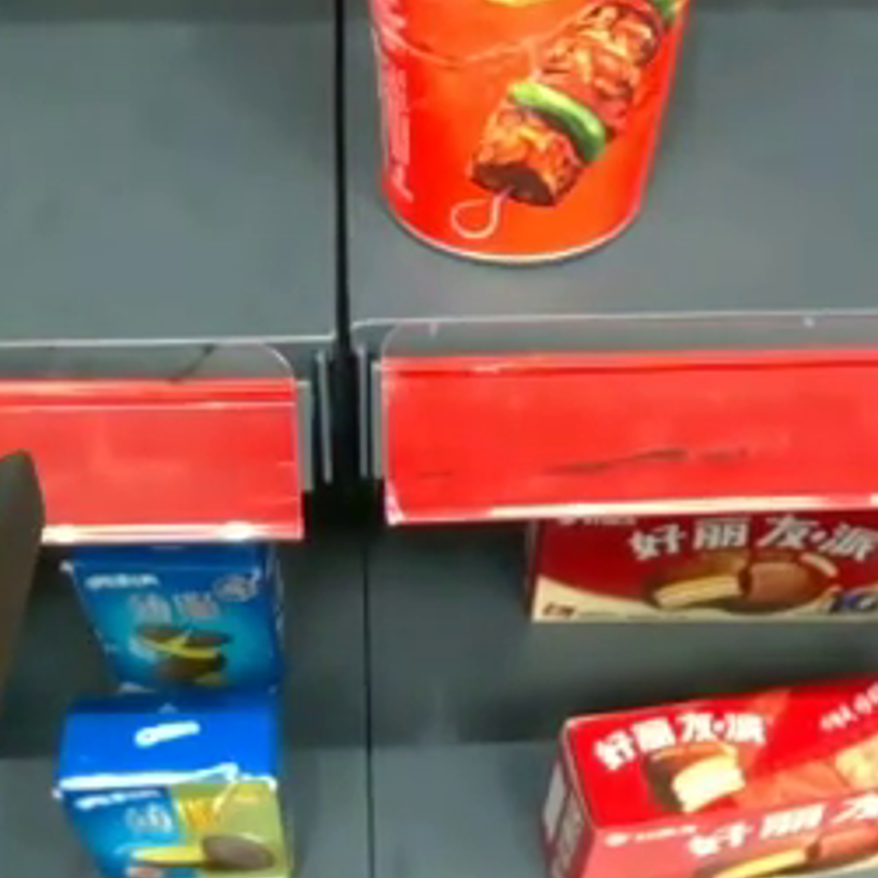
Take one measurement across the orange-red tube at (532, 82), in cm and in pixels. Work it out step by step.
Real size ≈ 6.7 cm
Endpoints: (383, 82), (669, 82)
Apparent size = 669 − 383 = 286 px
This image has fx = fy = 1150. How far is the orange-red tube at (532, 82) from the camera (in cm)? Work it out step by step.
Distance from the camera = focal length × real size ÷ apparent size = 1150 × 6.7 ÷ 286 = 26.9 cm
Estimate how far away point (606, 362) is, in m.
0.275
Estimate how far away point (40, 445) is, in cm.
26.8
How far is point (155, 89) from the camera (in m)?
0.326
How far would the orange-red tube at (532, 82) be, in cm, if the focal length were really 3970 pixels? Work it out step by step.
Distance from the camera = focal length × real size ÷ apparent size = 3970 × 6.7 ÷ 286 = 93.0 cm
